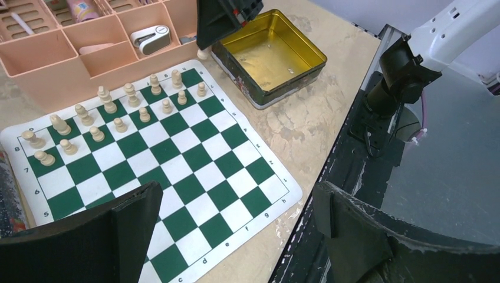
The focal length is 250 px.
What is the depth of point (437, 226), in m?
0.425
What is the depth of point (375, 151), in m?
0.471
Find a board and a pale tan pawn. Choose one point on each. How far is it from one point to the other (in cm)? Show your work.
Board: at (198, 150), depth ≈ 41.3 cm
Pale tan pawn: at (37, 141), depth ≈ 36.1 cm
Difference in the image plane ≈ 22.3 cm
Depth difference = 41.3 - 36.1 = 5.2 cm
Total distance = √(difference in the image plane² + depth difference²) = √(22.3² + 5.2²) = 22.9 cm
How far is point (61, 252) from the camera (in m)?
0.069
